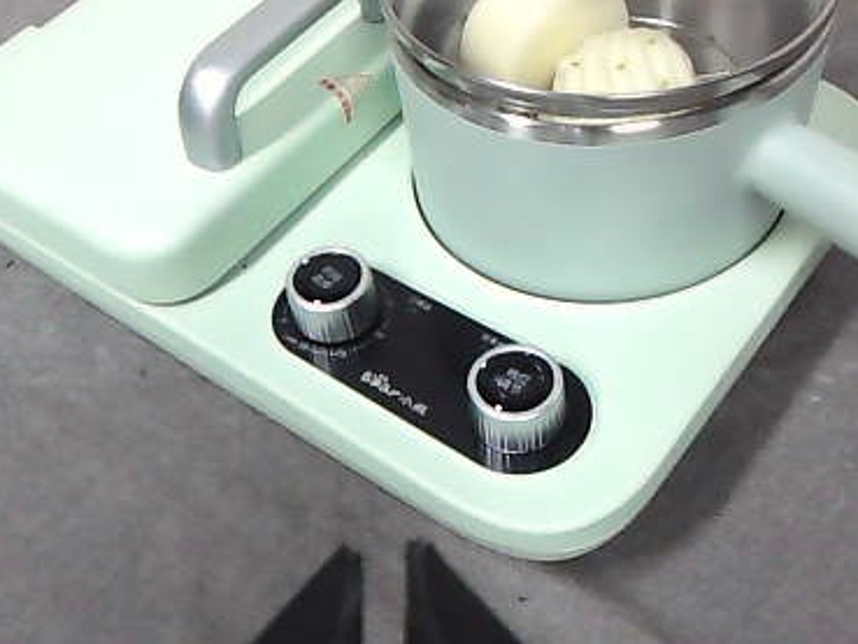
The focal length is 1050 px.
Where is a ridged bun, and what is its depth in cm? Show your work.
Position in the image: (628, 63)
Edge pixels: (561, 61), (691, 61)
Size in pixels = 691 - 561 = 130 px
Actual size ~ 4.6 cm
Distance from the camera = focal length * actual size / size in pixels = 1050 * 4.6 / 130 = 37.2 cm
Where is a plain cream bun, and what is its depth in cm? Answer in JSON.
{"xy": [540, 15], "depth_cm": 39.0}
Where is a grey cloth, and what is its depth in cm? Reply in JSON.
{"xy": [38, 475], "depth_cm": 44.3}
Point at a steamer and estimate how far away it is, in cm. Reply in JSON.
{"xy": [605, 170], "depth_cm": 33.9}
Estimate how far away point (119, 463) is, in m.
0.441
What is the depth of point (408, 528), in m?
0.405
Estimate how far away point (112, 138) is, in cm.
43.8
